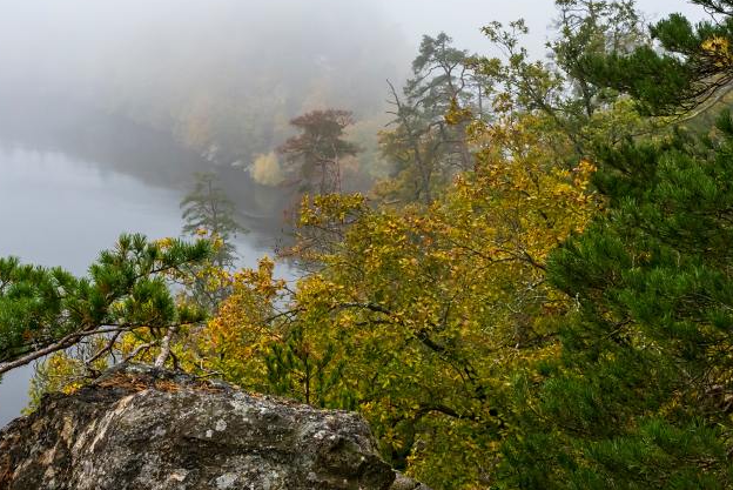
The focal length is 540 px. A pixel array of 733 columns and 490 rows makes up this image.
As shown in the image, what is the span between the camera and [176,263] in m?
5.51

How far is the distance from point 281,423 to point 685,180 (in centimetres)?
461

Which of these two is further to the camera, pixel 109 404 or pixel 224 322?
pixel 224 322

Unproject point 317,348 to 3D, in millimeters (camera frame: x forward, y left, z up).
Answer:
(11297, 1064, -2165)

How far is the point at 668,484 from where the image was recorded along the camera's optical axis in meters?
5.10

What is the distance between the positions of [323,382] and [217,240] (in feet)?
19.4

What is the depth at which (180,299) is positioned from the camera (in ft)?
21.7

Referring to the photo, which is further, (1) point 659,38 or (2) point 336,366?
(2) point 336,366

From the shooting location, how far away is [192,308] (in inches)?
223

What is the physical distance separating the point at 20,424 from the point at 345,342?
6456 mm

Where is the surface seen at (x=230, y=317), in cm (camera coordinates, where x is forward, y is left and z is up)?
(1166, 302, -160)

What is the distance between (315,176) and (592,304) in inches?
1749

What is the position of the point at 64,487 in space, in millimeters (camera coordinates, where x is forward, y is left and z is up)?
(5096, 3035, -2427)

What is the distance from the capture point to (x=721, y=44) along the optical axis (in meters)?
7.69

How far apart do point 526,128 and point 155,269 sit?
16.5 meters

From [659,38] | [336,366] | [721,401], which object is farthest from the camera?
[336,366]

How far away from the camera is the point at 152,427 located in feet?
15.7

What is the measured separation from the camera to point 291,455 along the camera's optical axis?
497cm

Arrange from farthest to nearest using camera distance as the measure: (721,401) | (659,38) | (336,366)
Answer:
1. (336,366)
2. (659,38)
3. (721,401)

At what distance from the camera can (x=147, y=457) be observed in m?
4.62

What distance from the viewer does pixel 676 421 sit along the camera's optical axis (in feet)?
20.8

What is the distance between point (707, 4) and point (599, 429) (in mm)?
5803

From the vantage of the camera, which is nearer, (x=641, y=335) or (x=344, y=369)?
(x=641, y=335)
